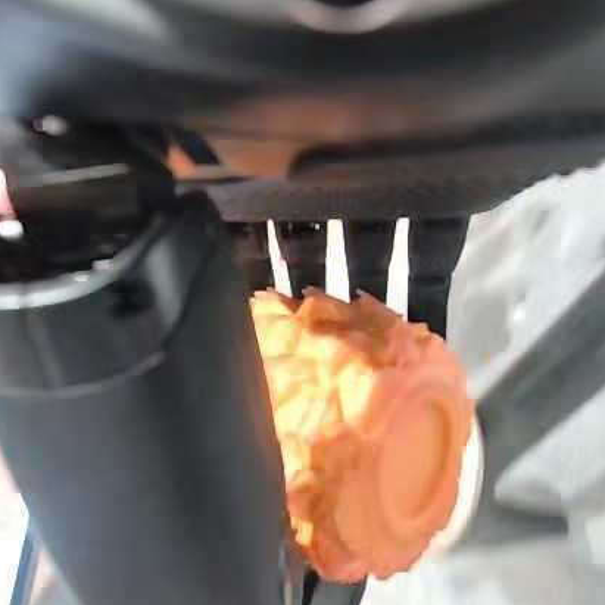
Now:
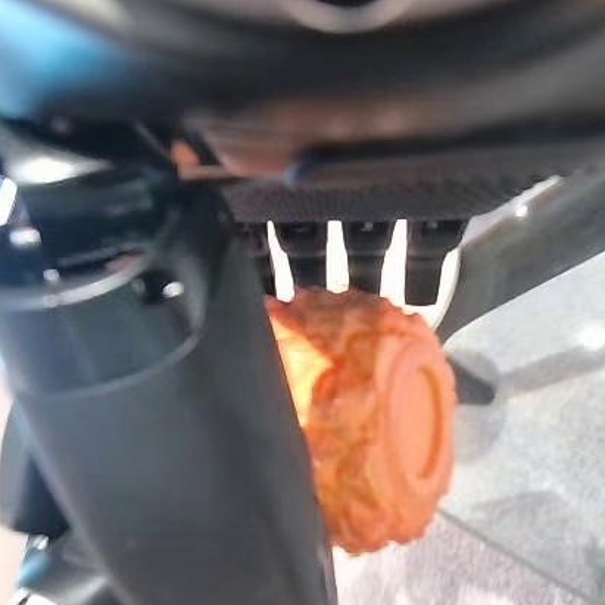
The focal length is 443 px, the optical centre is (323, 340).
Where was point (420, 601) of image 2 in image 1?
out of view
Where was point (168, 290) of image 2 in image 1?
moved
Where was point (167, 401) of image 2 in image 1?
moved
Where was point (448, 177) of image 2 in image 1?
on the gripper
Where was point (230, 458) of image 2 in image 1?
on the gripper
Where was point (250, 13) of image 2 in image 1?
on the gripper
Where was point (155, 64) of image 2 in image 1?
on the gripper
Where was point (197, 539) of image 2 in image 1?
on the gripper
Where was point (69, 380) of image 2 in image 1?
on the gripper
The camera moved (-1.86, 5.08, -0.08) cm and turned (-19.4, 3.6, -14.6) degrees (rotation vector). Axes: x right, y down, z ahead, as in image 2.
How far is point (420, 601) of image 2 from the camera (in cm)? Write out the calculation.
Same point in image 1: out of view, so can't triangulate
Depth by eye: about 72.9 cm
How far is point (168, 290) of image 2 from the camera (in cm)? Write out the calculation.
Same point in image 1: it moved, so can't triangulate
Depth by eye: about 4.7 cm
